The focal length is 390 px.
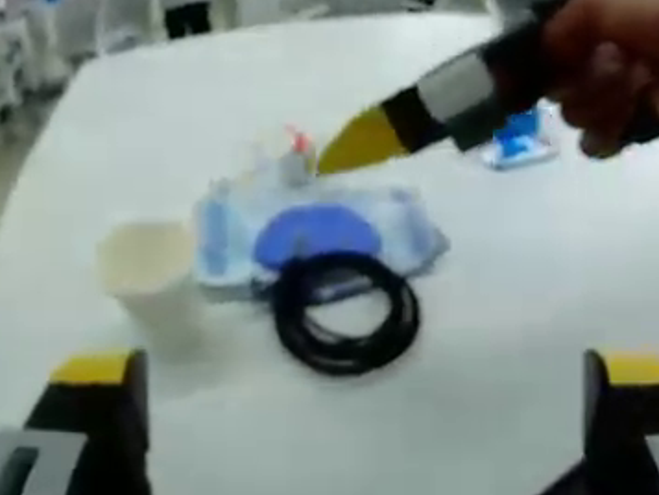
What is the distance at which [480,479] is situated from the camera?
20.1 cm

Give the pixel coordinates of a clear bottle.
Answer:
(290, 150)

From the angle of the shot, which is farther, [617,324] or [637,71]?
[617,324]

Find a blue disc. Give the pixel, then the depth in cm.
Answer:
(318, 231), 35.0 cm

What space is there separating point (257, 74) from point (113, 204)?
412 millimetres

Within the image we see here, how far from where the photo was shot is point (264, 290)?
306 mm

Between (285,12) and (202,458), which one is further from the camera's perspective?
(285,12)

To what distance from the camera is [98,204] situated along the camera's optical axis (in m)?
0.40

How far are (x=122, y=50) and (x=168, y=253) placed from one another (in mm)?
2423

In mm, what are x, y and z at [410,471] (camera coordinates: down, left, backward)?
(141, -46, -211)

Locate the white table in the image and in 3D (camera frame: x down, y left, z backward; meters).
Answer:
(530, 370), at (0.096, -0.145, -0.253)

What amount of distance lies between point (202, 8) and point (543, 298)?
286.7cm

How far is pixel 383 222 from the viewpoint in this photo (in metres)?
0.36

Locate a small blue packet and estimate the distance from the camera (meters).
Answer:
(517, 141), 0.468 meters

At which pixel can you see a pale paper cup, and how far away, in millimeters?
[148,265], 237 millimeters

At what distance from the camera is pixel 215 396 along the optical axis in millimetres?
252

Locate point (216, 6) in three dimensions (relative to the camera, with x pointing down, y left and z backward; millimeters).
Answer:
(-1995, 1006, -2771)

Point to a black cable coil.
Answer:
(346,311)

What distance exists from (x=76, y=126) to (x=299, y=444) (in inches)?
24.79

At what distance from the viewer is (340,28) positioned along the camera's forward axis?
960mm

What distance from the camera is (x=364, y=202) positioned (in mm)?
380

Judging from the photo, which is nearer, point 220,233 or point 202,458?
point 202,458

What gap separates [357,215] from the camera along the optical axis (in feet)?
1.21
